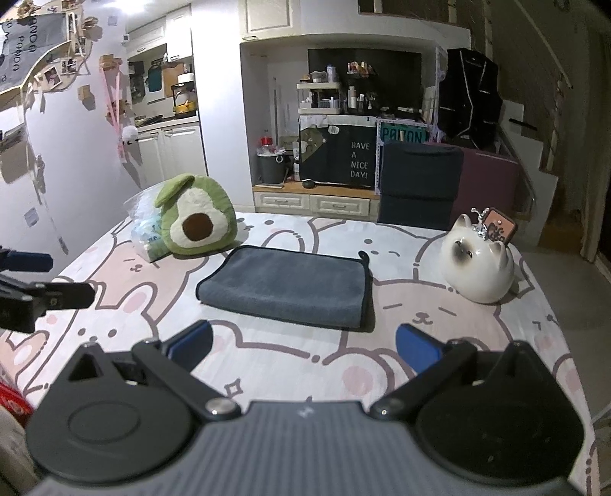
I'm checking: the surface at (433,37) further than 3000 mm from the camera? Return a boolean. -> false
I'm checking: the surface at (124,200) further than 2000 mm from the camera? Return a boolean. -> false
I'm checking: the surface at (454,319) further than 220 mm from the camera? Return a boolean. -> true
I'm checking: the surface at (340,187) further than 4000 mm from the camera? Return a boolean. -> false
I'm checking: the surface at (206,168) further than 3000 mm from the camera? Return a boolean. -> false
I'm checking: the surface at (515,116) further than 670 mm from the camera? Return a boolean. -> true
